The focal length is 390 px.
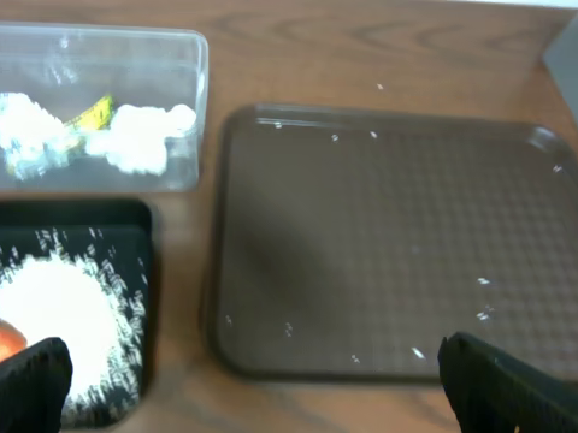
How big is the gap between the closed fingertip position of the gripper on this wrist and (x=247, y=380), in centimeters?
24.5

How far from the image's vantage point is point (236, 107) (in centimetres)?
46.4

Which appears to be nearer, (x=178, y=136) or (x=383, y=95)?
(x=178, y=136)

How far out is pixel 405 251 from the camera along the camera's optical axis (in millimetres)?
395

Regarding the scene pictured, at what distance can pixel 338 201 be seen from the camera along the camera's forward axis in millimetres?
415

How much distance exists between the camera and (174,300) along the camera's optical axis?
0.341m

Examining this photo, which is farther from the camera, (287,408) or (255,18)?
(255,18)

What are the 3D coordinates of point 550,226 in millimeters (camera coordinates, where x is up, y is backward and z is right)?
(-11, -434, 276)

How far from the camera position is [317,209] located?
0.406 meters

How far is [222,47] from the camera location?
0.514 m

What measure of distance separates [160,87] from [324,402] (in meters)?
0.353

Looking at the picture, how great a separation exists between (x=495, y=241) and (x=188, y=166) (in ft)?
1.045

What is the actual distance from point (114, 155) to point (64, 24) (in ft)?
0.987

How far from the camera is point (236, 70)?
496 millimetres

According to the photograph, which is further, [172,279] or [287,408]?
[172,279]

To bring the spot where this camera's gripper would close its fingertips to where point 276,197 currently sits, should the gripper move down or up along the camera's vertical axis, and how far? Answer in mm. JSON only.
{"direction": "up", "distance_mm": 53}

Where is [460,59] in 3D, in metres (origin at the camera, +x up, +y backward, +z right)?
(0.218, -0.561, 0.237)

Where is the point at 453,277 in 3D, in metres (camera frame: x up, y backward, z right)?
(-0.058, -0.389, 0.157)

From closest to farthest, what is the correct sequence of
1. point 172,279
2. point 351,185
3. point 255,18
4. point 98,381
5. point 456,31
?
point 98,381, point 172,279, point 351,185, point 255,18, point 456,31

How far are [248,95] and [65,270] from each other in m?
0.285

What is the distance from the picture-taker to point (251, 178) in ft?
1.361

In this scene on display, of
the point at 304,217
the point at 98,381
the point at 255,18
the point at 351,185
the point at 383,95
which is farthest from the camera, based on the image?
the point at 255,18

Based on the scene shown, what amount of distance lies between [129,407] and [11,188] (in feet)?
0.820

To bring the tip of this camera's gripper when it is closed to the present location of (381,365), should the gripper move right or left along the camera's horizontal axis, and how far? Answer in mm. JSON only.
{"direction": "right", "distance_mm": 86}

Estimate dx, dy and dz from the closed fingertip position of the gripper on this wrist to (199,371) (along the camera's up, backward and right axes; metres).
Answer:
(-0.094, -0.221, -0.065)

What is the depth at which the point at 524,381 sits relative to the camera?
72 mm
